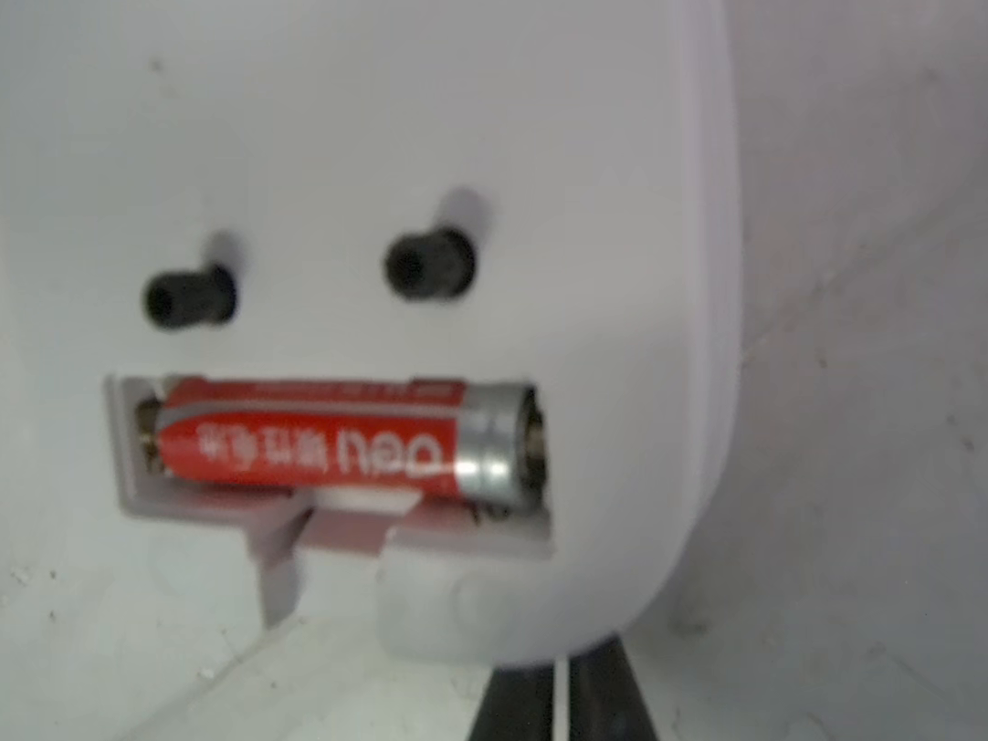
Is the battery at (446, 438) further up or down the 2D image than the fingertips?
Up
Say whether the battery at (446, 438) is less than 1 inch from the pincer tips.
No
